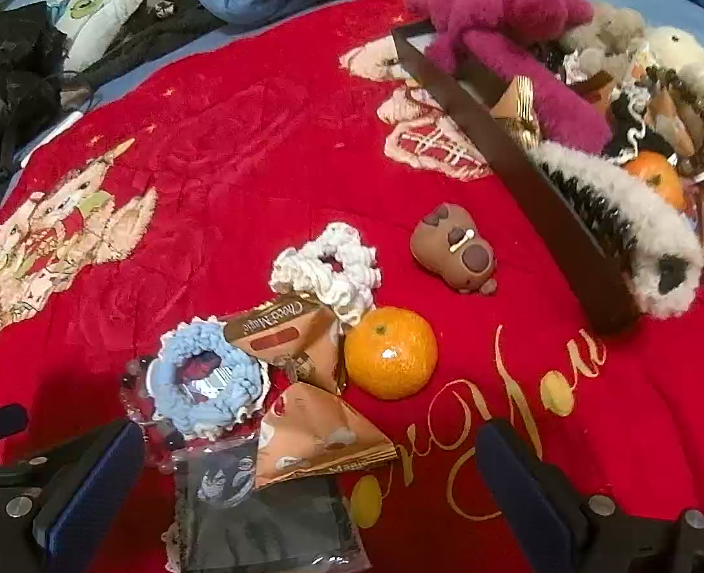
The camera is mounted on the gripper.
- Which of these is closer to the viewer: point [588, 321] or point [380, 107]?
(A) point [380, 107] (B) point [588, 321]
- B
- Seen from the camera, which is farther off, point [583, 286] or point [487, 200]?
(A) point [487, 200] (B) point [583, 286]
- A
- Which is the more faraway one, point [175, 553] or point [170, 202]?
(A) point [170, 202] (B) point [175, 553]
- A
